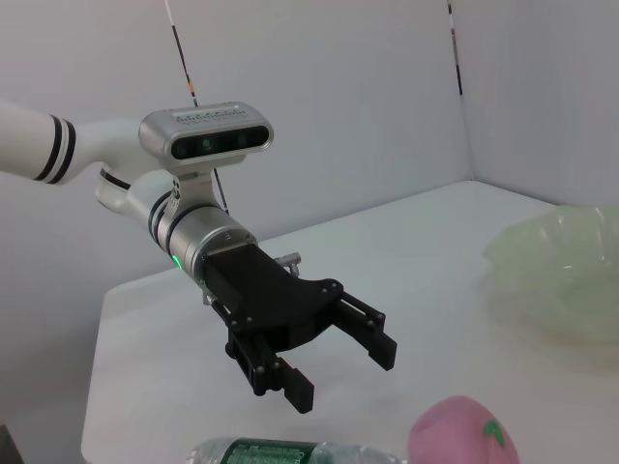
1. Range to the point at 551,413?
404 mm
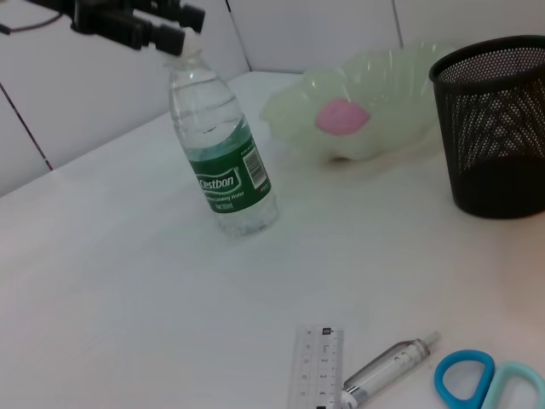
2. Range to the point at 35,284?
514 mm
